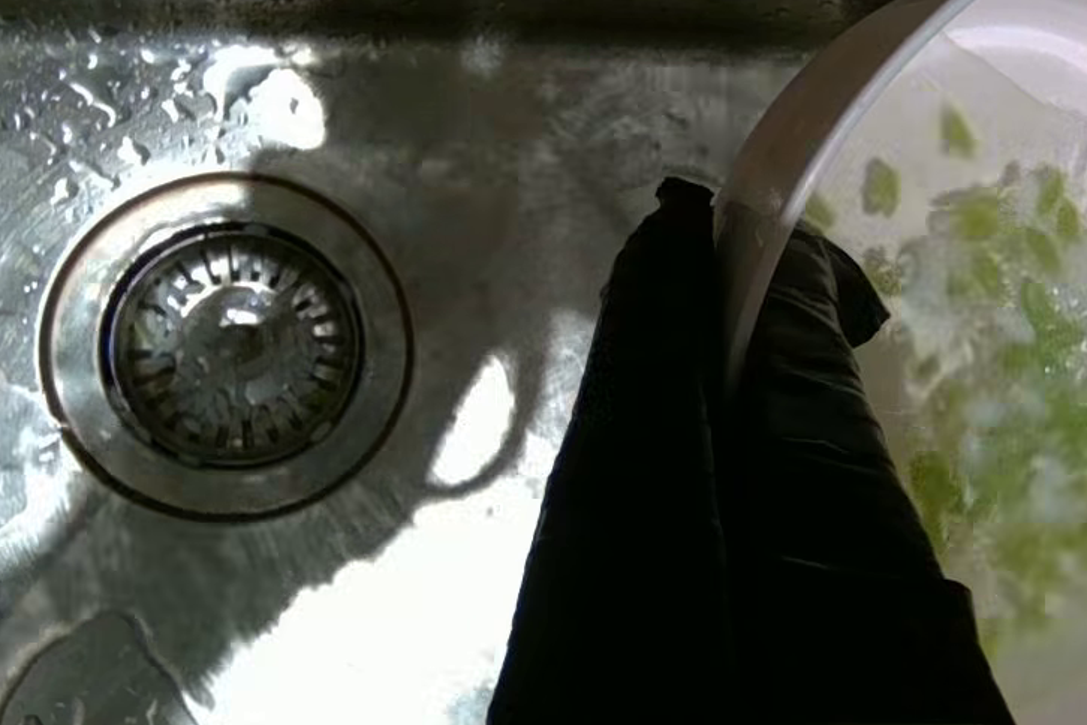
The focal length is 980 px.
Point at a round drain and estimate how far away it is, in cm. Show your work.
Location: (225, 319)
Opposite edges: (70, 439), (379, 257)
Size in pixels = sqrt((379 - 70)^2 + (439 - 257)^2) = 359 px
Physical size ≈ 11.4 cm
Depth = focal length * physical size / size in pixels = 980 * 11.4 / 359 = 31.1 cm
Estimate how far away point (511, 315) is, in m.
0.347
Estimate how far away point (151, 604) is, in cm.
32.3
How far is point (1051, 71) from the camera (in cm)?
16.5
